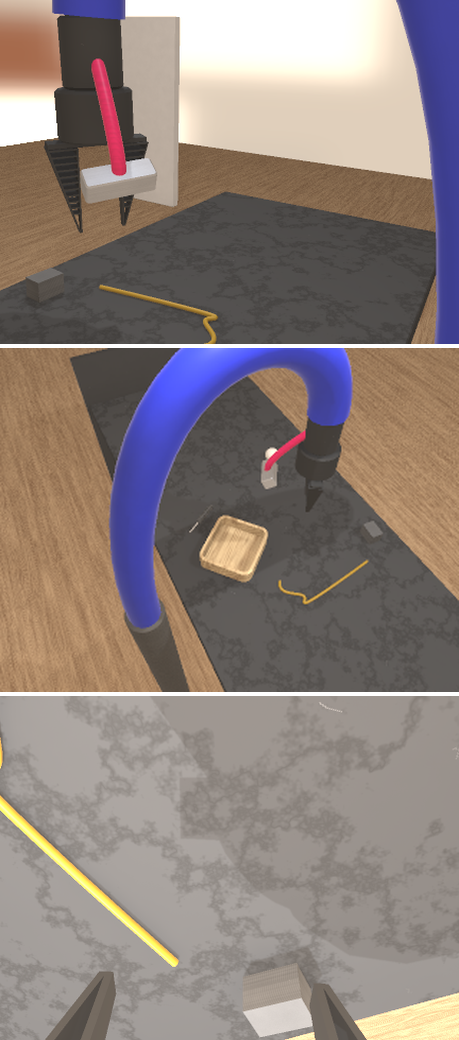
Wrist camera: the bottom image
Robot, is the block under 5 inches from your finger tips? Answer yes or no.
No

